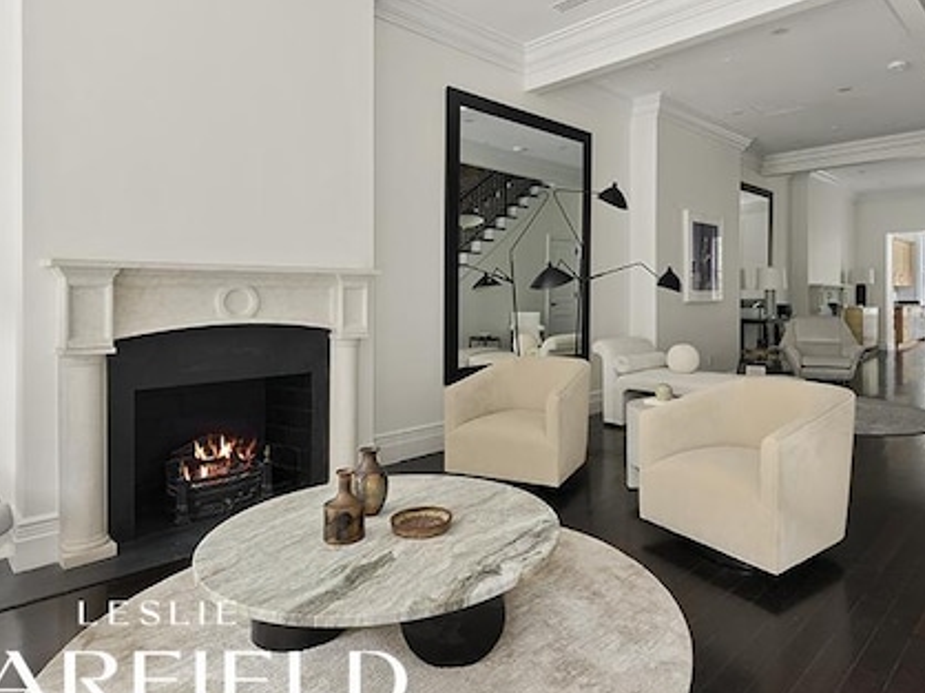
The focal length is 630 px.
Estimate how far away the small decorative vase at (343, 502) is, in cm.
195.2
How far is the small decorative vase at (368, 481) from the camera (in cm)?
217.4
